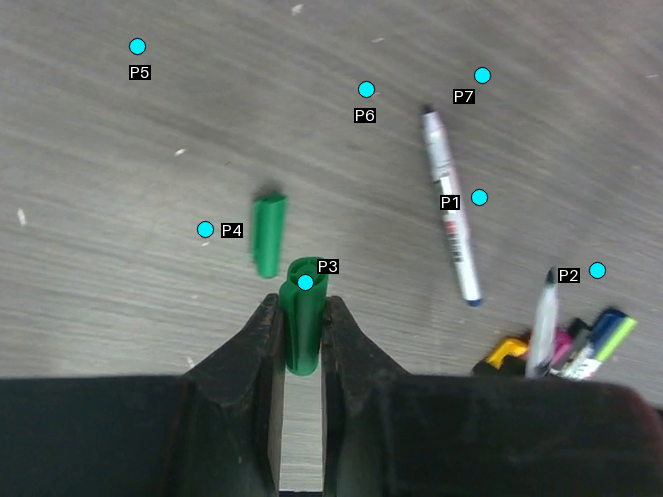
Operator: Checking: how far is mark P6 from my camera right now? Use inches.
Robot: 7.8 inches
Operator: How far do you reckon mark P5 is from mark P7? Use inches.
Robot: 5.9 inches
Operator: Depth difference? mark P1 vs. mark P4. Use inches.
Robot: 1.7 inches
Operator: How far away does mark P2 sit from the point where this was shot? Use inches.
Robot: 12.4 inches
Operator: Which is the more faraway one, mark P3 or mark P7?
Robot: mark P7
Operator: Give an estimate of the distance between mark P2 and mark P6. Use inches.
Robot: 8.7 inches
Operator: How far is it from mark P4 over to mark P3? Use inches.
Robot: 3.8 inches
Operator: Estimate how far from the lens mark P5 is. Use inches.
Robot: 6.3 inches
